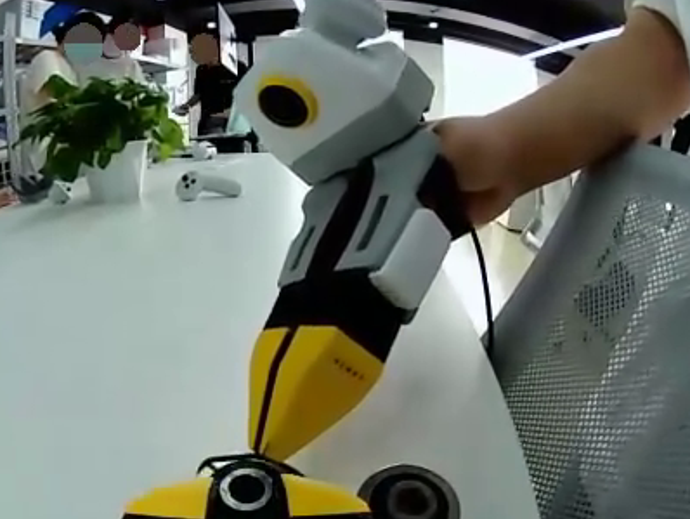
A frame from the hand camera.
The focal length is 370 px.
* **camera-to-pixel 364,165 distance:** 16.3 centimeters
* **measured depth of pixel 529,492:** 13.5 centimeters
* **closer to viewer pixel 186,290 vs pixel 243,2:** Pixel 186,290
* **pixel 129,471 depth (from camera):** 11.9 centimeters
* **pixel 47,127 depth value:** 52.0 centimeters
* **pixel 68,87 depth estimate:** 56.7 centimeters
